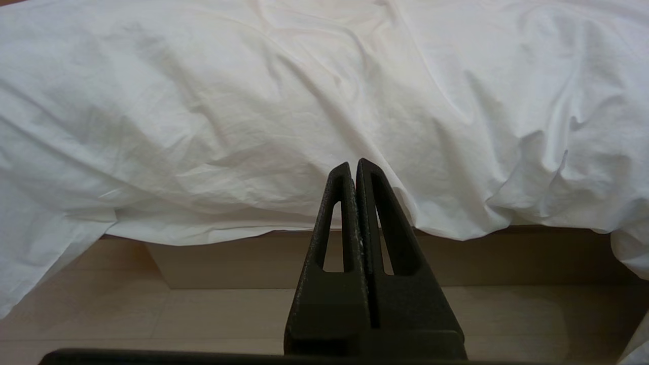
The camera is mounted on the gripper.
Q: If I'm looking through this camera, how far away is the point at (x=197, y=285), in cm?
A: 85.3 cm
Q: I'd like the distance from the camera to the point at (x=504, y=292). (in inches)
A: 32.7 in
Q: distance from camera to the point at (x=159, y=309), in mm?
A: 828 mm
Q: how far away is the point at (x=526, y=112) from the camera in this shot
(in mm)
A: 424 mm
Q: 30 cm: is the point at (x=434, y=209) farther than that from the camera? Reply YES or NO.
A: YES
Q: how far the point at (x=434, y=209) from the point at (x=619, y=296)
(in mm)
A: 684 mm
